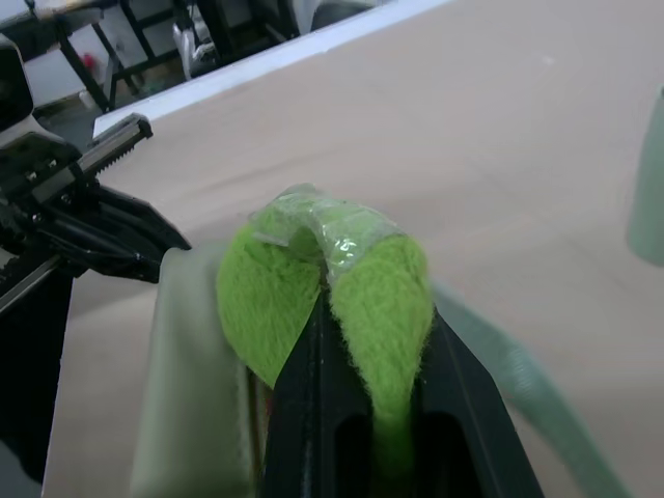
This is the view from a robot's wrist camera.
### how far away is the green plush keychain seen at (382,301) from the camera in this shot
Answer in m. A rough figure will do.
0.06 m

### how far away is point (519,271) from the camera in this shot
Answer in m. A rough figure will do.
0.28 m

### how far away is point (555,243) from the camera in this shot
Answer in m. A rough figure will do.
0.29 m

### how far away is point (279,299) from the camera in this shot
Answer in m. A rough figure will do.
0.10 m

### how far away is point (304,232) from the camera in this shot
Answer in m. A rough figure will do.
0.09 m

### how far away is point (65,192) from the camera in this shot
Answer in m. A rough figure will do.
0.18 m

